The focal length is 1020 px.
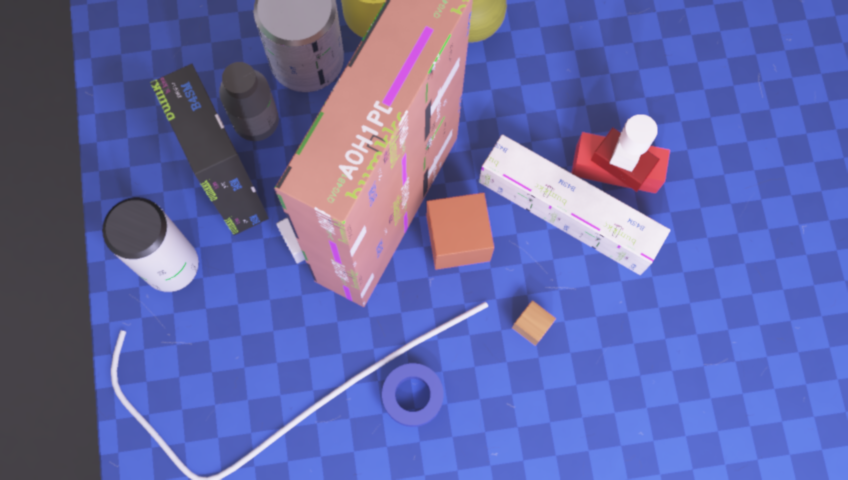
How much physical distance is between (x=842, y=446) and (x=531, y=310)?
0.307m

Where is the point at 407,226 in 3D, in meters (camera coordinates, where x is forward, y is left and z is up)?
(0.968, 0.016, 0.013)

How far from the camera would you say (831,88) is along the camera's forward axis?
3.331ft

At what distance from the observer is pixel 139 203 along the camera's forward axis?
2.750 ft

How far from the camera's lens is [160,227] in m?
0.833

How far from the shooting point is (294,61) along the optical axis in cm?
93.6

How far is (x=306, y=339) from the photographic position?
0.945 meters

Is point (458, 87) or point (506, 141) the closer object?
point (458, 87)

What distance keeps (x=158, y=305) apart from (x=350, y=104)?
35.6cm

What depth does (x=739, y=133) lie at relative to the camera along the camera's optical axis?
3.288 ft

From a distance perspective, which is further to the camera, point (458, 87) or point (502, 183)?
point (502, 183)

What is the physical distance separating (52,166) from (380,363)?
92.0 cm

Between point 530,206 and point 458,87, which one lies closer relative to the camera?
point 458,87

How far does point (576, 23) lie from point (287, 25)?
11.93 inches

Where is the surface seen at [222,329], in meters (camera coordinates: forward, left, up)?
(0.947, 0.187, -0.083)

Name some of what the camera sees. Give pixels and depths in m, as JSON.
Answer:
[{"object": "box", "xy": [573, 205], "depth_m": 0.930}]

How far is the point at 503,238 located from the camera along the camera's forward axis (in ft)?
3.190

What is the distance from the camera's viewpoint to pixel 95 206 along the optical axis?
3.204 ft
